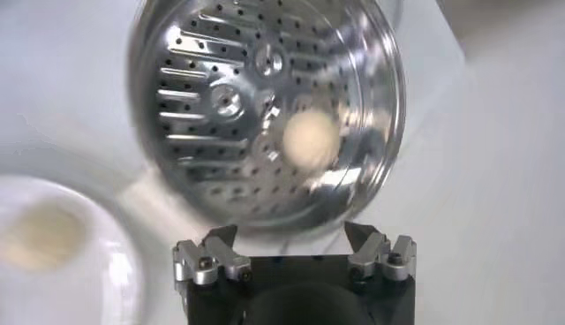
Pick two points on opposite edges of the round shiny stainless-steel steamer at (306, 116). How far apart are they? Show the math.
True span ≈ 28.8 cm
Edges: (134, 116), (403, 116)
Apparent span = 403 − 134 = 269 px
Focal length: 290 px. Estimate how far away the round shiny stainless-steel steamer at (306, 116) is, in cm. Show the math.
Distance from the camera = focal length × true span / apparent span = 290 × 28.8 / 269 = 31.0 cm
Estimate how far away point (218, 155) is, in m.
0.32
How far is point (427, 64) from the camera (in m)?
0.65
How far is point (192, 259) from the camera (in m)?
0.15
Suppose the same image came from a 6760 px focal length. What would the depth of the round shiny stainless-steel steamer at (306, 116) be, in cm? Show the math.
Distance from the camera = focal length × true span / apparent span = 6760 × 28.8 / 269 = 723.7 cm
